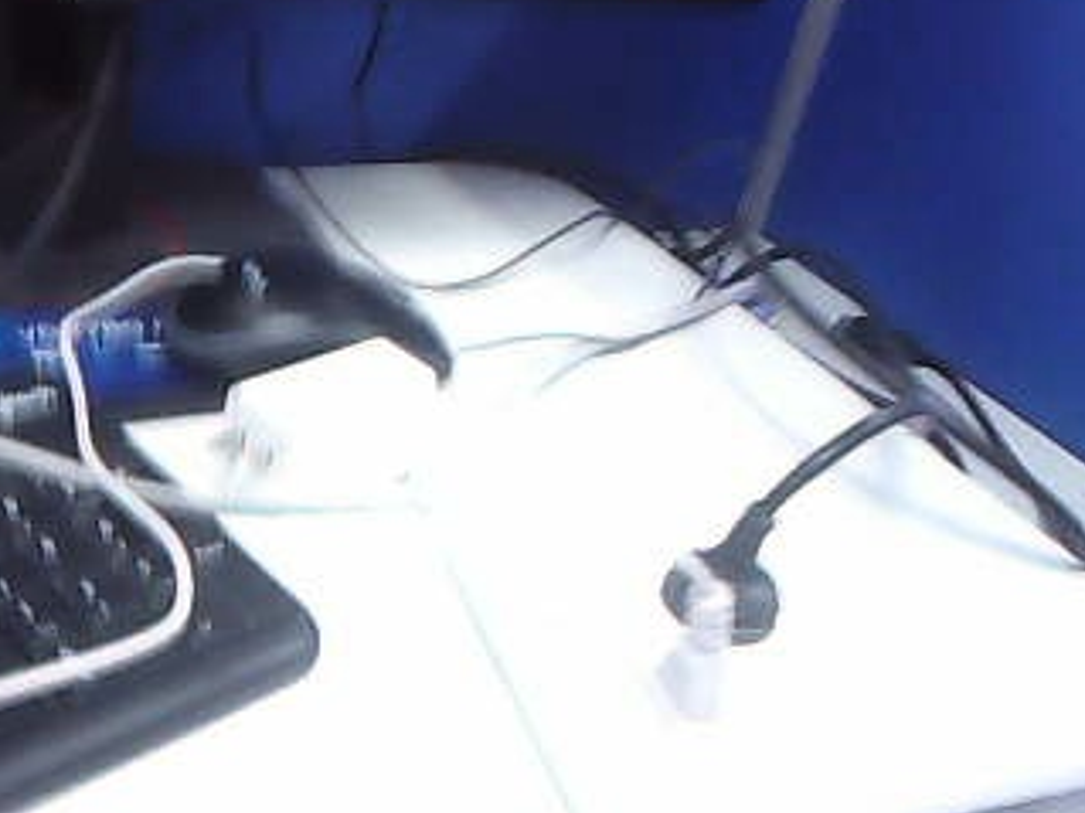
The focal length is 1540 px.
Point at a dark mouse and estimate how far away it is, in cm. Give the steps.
Position in the image: (280, 304)
Edges: (171, 314), (423, 314)
Apparent size = 423 - 171 = 252 px
Actual size: about 9.7 cm
Distance = focal length * actual size / apparent size = 1540 * 9.7 / 252 = 59.3 cm
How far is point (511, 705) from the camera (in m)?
0.454
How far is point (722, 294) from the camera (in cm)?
74.9
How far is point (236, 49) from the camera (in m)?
0.716
